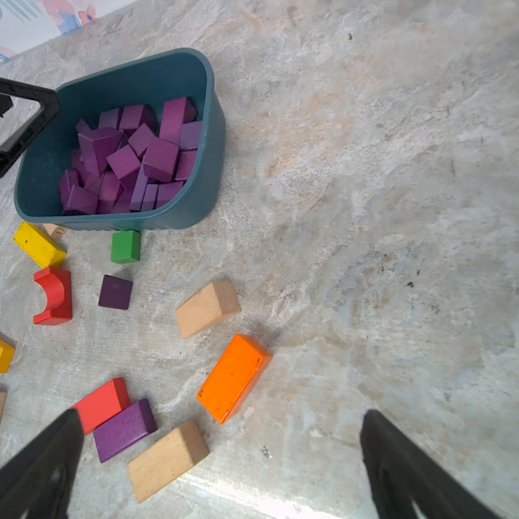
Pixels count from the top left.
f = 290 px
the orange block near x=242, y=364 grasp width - 35 mm
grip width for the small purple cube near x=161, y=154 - 33 mm
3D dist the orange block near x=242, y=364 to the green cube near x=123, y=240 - 191 mm
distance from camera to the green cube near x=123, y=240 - 338 mm
